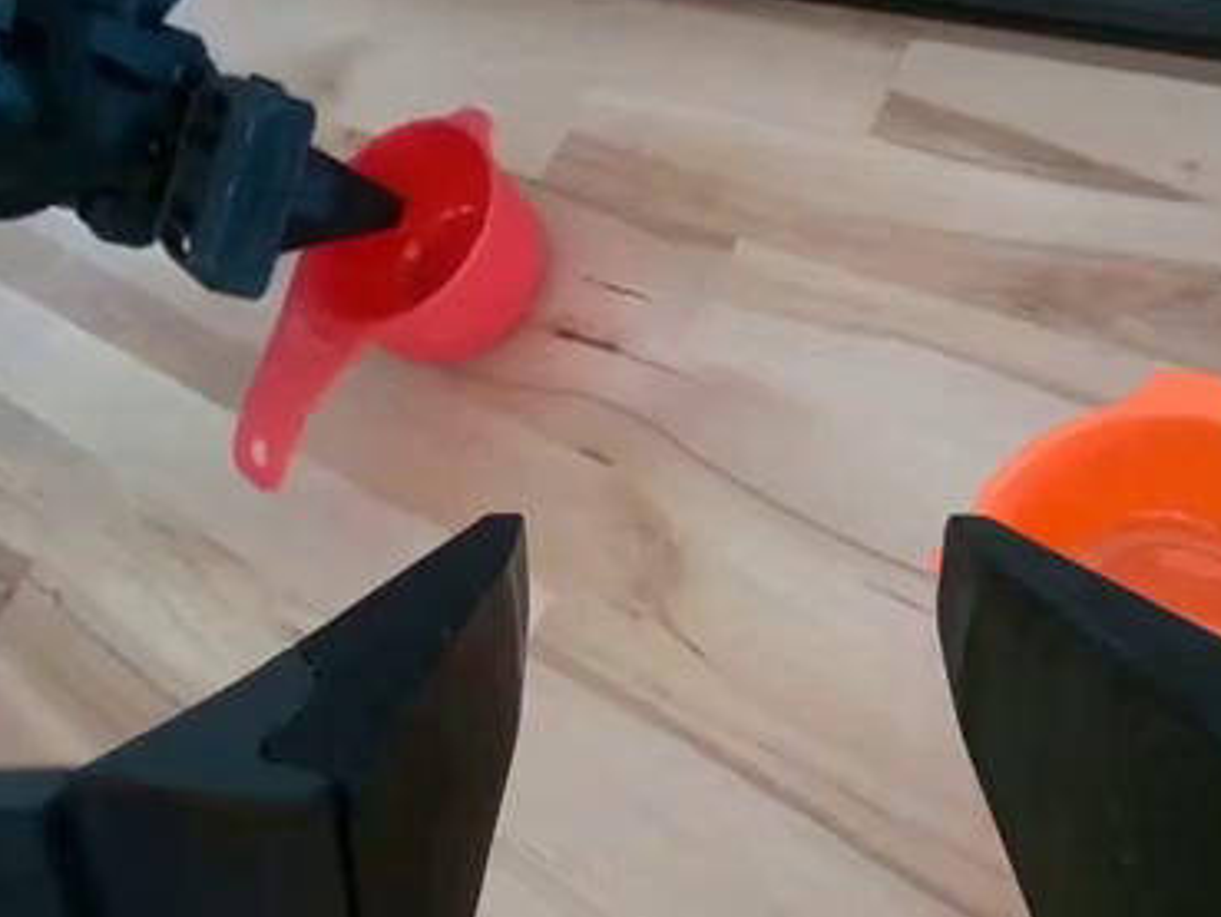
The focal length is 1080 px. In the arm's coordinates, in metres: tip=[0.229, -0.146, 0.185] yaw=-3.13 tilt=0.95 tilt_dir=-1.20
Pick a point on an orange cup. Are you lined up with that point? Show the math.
Orange cup: pixel (1166, 488)
Going straight down, the gripper lands at: (1033, 802)
Gap right in the picture ≈ 0.045 m
Gap up in the picture ≈ 0.056 m
Picture right, in the arm's axes = (cos(yaw), sin(yaw)) = (cos(-3.13), sin(-3.13)) = (-1.000, -0.012)
Picture up, in the arm's axes = (-sin(yaw), cos(yaw)) = (0.012, -1.000)
Move = gap right × picture right + gap up × picture up = 0.045 × (-1.000, -0.012) + 0.056 × (0.012, -1.000) = (-0.044, -0.057) m
Goal = tip + move = (0.229, -0.146) + (-0.044, -0.057) = (0.185, -0.203) m
Length of the move = √((-0.044)² + (-0.057)²) = 0.072 m
Lined up (within 0.02 m)? 0.072 ≥ 0.02, so no
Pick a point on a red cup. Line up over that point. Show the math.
Red cup: pixel (451, 296)
Going straight down, the gripper lands at: (1033, 802)
Gap right in the picture ≈ -0.145 m
Gap up in the picture ≈ 0.156 m
Picture right, in the arm's axes = (cos(yaw), sin(yaw)) = (cos(-3.13), sin(-3.13)) = (-1.000, -0.012)
Picture up, in the arm's axes = (-sin(yaw), cos(yaw)) = (0.012, -1.000)
Move = gap right × picture right + gap up × picture up = -0.145 × (-1.000, -0.012) + 0.156 × (0.012, -1.000) = (0.147, -0.154) m
Goal = tip + move = (0.229, -0.146) + (0.147, -0.154) = (0.376, -0.300) m
Length of the move = √(0.147² + (-0.154)²) = 0.213 m
Lined up already (within 0.02 m)? 0.213 ≥ 0.02, so no
